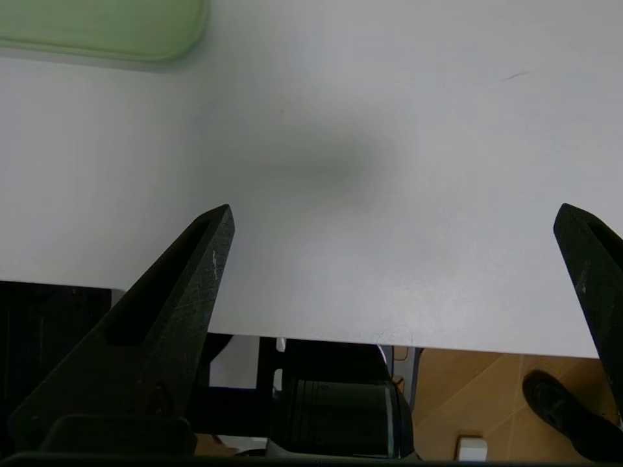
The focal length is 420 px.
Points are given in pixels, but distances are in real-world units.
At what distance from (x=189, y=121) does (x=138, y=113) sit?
0.104 feet

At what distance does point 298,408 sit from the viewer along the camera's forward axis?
246 mm

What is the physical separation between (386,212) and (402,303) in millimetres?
62

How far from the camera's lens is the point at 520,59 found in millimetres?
262

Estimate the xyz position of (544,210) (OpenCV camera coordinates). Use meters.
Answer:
(0.158, -0.016, 0.269)

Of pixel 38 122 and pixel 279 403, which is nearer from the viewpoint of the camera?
pixel 279 403

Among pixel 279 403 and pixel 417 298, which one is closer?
pixel 279 403

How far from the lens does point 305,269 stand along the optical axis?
28.0 centimetres

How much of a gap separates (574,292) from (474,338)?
77mm

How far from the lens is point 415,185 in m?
0.272

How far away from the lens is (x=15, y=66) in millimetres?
277

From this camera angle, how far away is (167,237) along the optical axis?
0.282m

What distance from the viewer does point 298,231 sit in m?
0.278

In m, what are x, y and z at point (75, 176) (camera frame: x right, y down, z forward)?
(-0.147, -0.036, 0.281)

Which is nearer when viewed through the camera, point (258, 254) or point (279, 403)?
point (279, 403)

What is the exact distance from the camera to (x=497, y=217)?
0.890 feet

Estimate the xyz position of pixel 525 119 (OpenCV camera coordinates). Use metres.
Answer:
(0.142, -0.076, 0.265)

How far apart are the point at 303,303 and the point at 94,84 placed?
19.0 centimetres

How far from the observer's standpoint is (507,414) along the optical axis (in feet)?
3.523

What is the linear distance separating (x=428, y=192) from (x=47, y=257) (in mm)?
249

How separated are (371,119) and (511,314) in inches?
6.42
